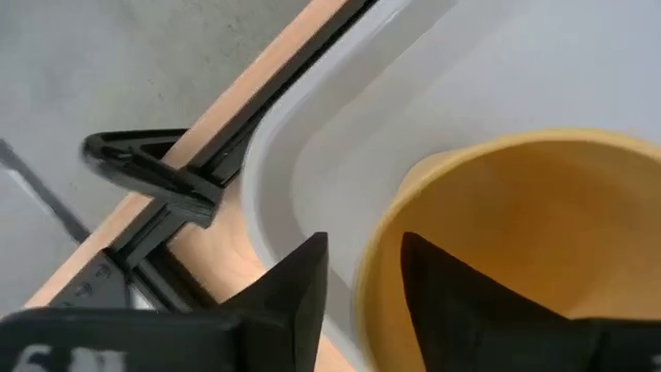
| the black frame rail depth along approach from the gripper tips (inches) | 2.8 |
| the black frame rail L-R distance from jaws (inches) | 5.0 to the left |
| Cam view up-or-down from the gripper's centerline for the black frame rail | down |
